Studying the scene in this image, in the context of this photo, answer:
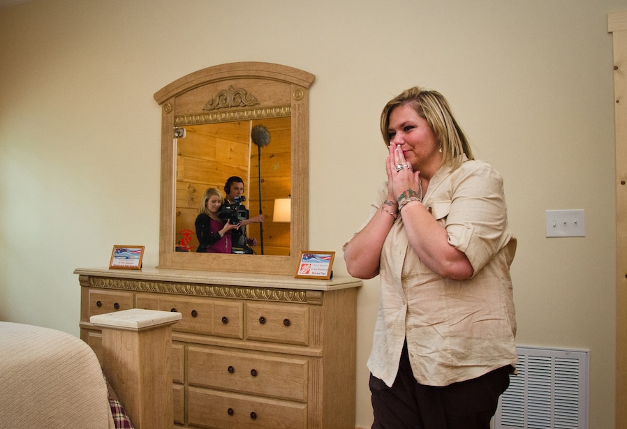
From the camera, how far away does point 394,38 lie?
2946 millimetres

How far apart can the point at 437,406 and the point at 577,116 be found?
1.74m

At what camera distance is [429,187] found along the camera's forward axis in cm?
149

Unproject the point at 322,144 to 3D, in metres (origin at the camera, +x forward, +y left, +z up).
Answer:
(3.09, -0.05, 0.37)

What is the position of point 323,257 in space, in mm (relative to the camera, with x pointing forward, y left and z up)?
(2874, -49, -208)

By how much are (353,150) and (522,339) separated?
1.21 m

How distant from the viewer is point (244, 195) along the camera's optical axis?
3182mm

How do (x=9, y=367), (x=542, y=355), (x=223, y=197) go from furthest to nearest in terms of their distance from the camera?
(x=223, y=197), (x=542, y=355), (x=9, y=367)

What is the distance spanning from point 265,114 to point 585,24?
159cm

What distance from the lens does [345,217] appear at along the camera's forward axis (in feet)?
9.92

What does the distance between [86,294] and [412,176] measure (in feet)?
8.15

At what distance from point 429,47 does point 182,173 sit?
1569 millimetres

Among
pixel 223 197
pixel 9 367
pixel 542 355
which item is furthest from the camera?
pixel 223 197

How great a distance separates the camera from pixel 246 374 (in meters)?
2.77

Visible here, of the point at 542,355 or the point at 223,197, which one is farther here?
the point at 223,197

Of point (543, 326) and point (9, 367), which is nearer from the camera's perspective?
point (9, 367)

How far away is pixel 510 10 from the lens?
8.89 ft

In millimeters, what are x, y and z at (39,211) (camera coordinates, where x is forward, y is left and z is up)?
(4112, 1925, 19)

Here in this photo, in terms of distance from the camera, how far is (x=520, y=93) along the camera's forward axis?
268 centimetres

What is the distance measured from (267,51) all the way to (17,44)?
2190 millimetres

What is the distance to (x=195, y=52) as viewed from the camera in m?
3.51

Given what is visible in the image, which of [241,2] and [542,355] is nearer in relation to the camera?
[542,355]

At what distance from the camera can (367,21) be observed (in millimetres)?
3018
